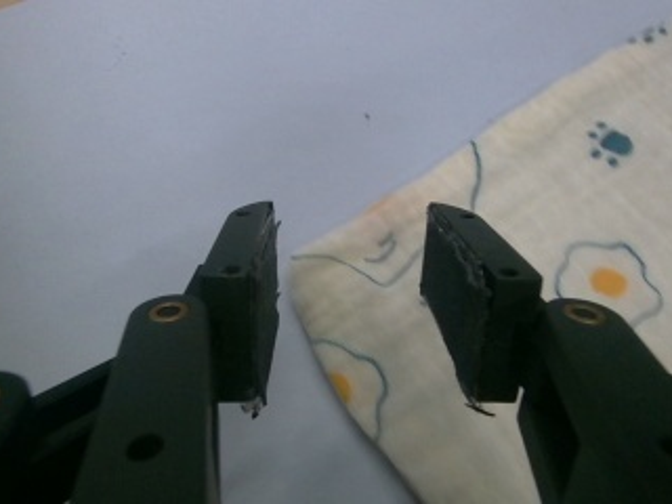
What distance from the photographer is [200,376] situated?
61 mm

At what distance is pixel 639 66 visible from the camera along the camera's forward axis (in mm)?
175

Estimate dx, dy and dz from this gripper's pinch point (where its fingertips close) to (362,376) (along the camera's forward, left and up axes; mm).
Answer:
(7, 0, -26)

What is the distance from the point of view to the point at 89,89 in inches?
6.51

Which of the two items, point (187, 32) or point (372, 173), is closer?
point (372, 173)

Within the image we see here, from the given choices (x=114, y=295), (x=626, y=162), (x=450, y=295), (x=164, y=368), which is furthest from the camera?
(x=626, y=162)

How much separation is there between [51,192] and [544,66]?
18.2 cm

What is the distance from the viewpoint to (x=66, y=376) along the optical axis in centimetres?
11.9

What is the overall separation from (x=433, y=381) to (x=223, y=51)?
14.3 cm

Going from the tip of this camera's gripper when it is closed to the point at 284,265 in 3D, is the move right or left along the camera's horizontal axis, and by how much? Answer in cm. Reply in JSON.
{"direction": "left", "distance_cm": 2.2}

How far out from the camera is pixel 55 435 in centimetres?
6.1

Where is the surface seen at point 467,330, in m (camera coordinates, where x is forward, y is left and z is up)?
(0.083, -0.024, -0.014)

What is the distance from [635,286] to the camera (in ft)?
0.436

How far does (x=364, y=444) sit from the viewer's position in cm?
11.3

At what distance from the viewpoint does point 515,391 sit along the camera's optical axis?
7.9cm

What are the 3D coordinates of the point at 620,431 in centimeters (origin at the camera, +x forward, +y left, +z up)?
(5.1, -3.1, -2.0)

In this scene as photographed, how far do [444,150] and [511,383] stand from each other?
0.095 meters

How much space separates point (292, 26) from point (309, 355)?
5.26 inches

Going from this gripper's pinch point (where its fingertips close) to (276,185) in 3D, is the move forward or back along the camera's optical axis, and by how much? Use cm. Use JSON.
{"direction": "forward", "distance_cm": 3.4}

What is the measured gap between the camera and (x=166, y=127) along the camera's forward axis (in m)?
0.158

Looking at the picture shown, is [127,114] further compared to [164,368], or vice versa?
[127,114]

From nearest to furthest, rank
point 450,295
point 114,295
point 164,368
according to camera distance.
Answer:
point 164,368 < point 450,295 < point 114,295

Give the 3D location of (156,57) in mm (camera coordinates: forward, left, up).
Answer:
(173, 70, 76)

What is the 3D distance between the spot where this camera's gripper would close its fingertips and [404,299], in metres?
0.023

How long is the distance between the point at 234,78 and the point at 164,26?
1.71 inches

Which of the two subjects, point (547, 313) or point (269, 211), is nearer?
point (547, 313)

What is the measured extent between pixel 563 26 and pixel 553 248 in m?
0.104
